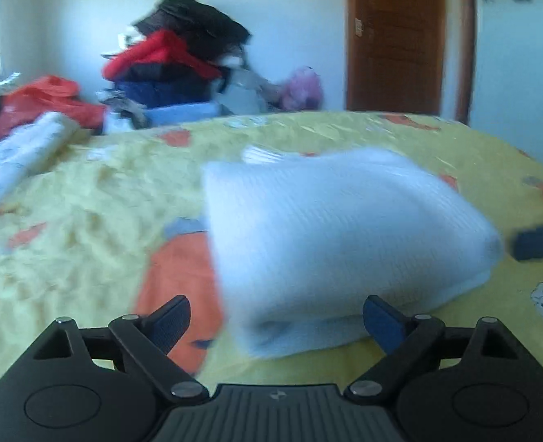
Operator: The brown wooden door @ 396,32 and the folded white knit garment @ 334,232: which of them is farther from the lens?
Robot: brown wooden door
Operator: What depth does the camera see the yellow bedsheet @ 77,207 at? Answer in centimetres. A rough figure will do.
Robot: 36
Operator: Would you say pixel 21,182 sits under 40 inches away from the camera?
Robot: yes
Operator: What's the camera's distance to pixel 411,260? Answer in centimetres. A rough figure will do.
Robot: 19
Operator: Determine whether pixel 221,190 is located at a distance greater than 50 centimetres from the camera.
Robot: no
